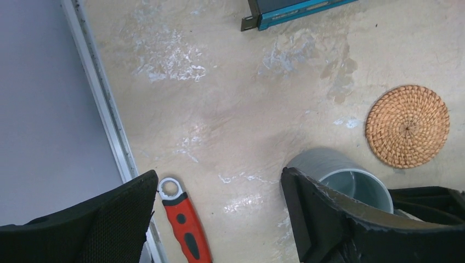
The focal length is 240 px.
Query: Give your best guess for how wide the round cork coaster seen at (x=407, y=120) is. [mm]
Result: 108 mm
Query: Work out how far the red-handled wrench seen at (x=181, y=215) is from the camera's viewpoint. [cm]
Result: 30.1 cm
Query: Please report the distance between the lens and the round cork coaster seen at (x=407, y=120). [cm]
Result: 29.9 cm
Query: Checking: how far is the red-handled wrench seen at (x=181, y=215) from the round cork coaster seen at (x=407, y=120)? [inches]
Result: 12.4 in
